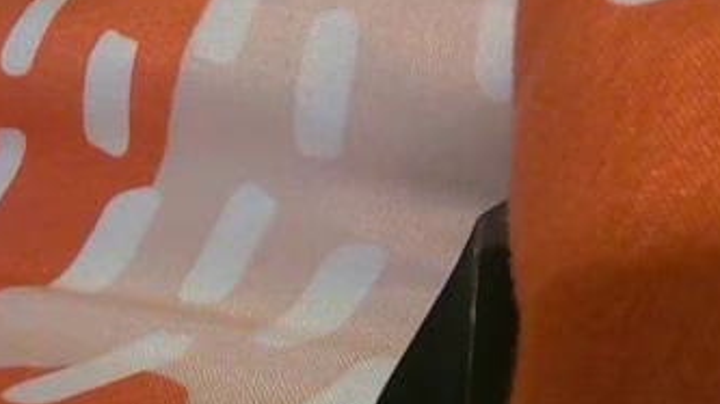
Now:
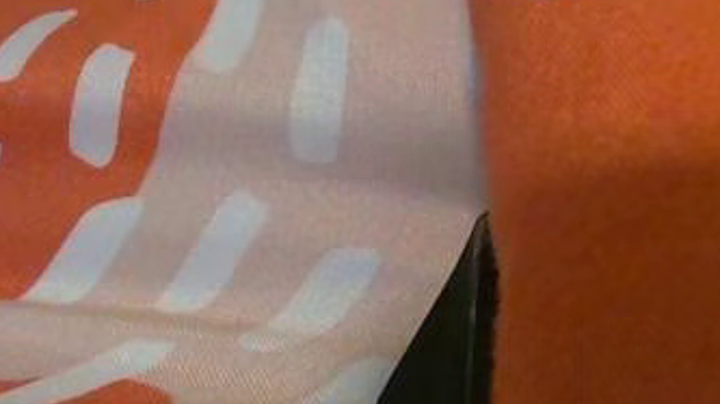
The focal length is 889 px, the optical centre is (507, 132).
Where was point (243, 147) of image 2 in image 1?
moved
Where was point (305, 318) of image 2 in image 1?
moved
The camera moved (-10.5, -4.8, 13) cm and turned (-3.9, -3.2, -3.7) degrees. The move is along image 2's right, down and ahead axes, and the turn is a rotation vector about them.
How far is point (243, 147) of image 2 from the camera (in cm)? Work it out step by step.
In image 1: it moved, so can't triangulate
Depth ≈ 11.0 cm
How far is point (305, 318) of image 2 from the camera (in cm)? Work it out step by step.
In image 1: it moved, so can't triangulate
Depth ≈ 10.4 cm
